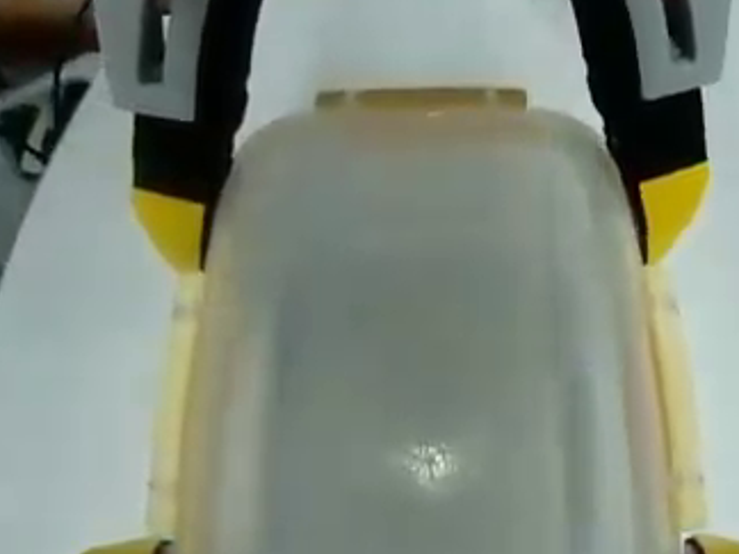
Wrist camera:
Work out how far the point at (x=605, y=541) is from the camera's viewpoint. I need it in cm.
8.7 centimetres.
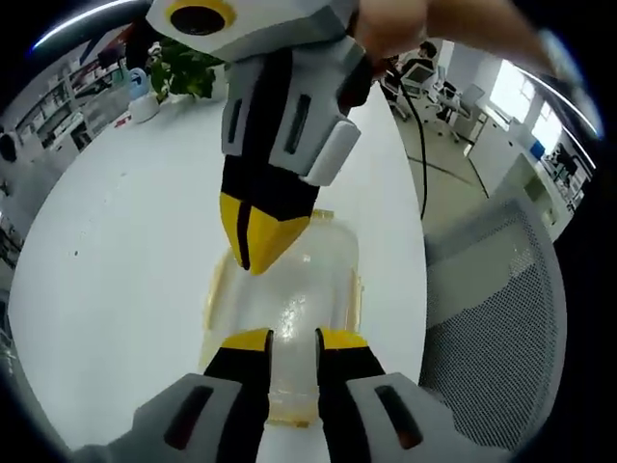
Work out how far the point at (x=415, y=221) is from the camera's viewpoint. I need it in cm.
28.6 centimetres.
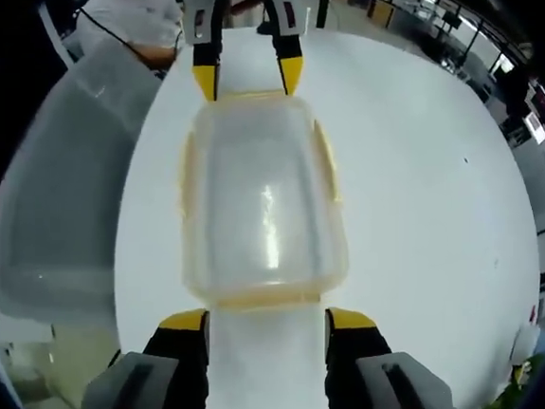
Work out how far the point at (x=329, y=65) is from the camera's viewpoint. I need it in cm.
32.4 centimetres.
